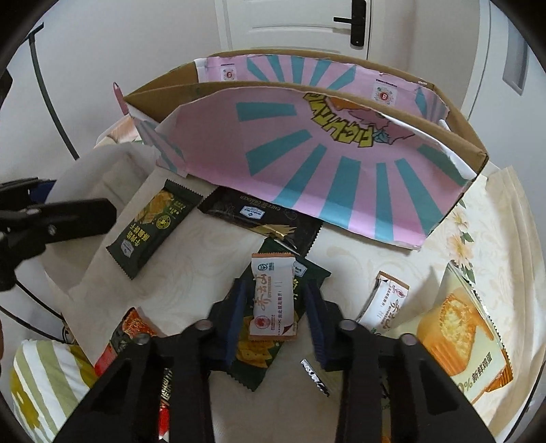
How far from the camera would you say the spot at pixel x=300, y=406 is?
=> 9.2 centimetres
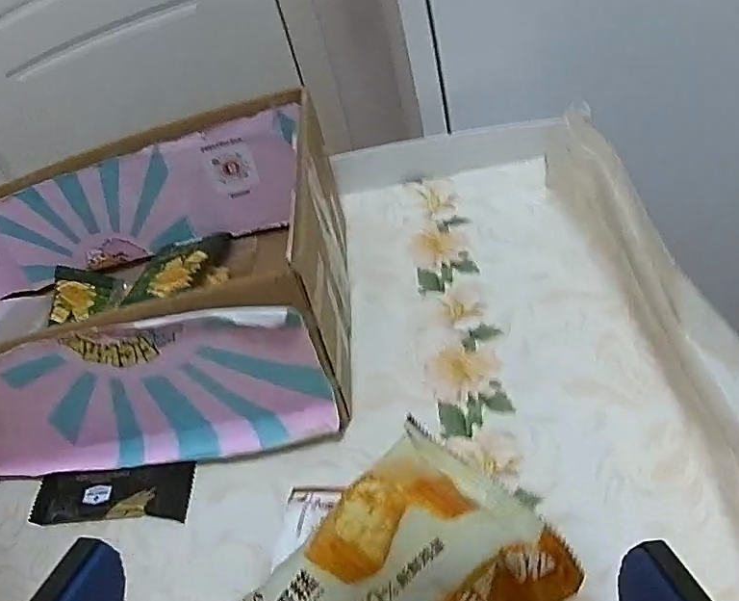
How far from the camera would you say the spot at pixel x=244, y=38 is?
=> 110.4 centimetres
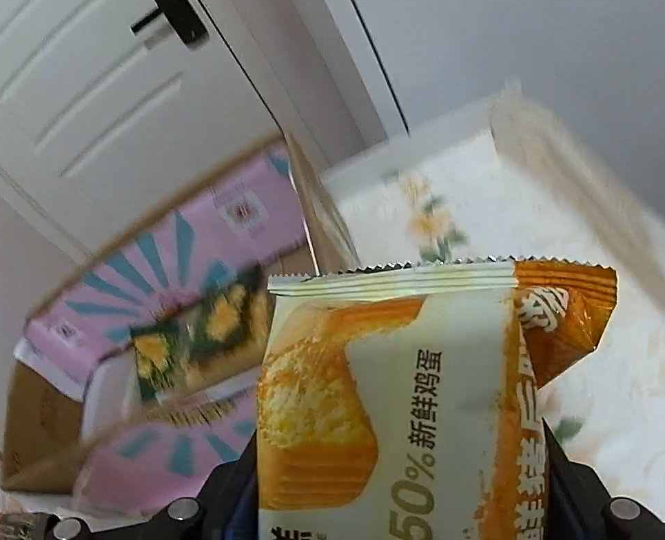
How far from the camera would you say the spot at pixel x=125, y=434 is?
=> 18.6 centimetres
